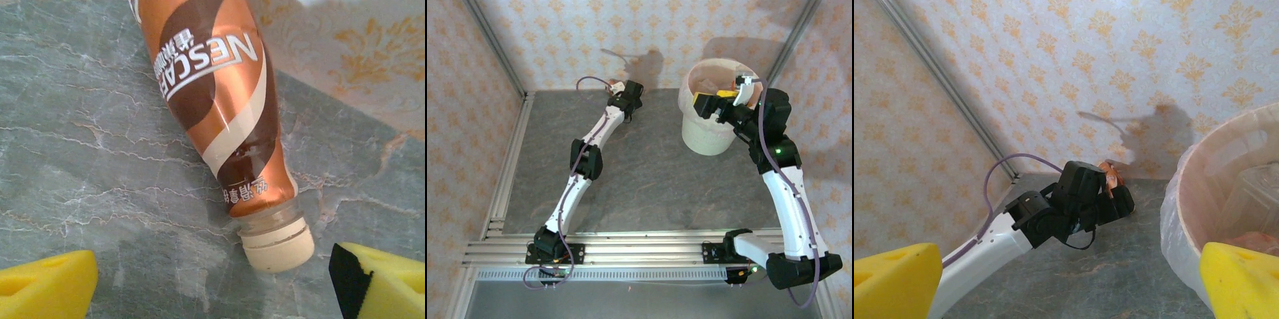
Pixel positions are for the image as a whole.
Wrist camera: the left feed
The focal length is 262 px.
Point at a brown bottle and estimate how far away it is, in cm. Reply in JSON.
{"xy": [219, 119], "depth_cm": 11.0}
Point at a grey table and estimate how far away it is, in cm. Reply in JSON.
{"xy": [80, 166], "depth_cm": 13.5}
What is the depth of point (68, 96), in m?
0.145
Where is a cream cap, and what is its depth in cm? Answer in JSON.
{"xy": [277, 249], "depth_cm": 11.3}
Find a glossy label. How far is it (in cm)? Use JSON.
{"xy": [226, 86], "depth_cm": 10.7}
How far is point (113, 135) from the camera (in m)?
0.143
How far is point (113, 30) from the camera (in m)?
0.165
